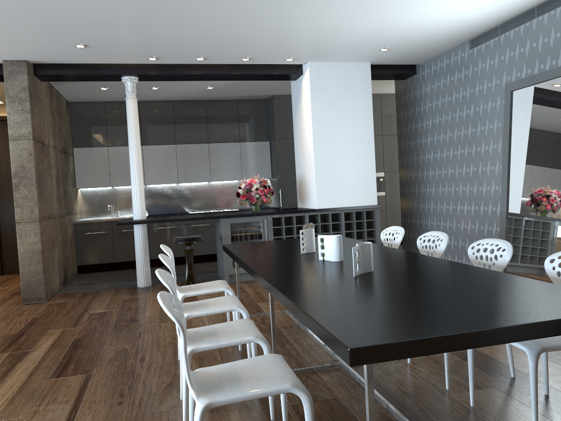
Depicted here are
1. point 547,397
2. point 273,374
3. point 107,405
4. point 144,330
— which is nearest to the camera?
point 273,374

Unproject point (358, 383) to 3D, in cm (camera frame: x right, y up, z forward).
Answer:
(49, -108, 304)

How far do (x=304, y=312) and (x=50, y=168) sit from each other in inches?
234

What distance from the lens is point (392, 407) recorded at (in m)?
2.65

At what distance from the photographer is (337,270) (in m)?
2.94

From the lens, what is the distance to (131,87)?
6.65 meters

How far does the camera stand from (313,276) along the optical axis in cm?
280

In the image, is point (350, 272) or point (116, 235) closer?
point (350, 272)

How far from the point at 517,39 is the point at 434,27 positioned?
2.98 ft

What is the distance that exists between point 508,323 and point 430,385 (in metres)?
1.44

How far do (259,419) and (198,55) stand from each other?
4.77 m

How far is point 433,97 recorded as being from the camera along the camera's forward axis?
23.2 feet

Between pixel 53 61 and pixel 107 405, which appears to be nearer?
pixel 107 405

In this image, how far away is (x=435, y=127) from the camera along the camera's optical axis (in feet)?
23.2

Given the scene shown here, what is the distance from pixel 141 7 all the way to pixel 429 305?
12.7ft

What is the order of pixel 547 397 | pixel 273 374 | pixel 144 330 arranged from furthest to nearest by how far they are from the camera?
pixel 144 330
pixel 547 397
pixel 273 374

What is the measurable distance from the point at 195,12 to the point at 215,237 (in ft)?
15.6

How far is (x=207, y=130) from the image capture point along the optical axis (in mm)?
9128

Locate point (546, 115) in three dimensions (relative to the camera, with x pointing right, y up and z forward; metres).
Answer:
(2.71, 0.96, 4.96)

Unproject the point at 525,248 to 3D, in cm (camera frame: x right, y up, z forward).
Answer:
(262, -41, 521)

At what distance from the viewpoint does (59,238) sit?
280 inches

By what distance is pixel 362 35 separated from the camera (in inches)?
225

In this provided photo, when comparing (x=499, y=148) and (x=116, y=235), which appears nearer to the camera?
(x=499, y=148)
